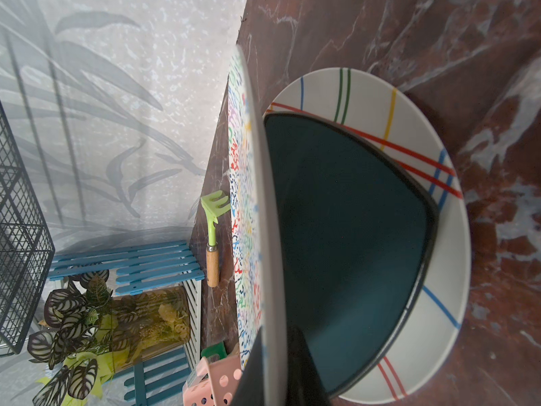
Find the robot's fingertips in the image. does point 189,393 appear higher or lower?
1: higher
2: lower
2

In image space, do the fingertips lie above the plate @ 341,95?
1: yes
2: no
2

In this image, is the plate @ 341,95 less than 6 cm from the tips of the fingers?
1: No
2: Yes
1

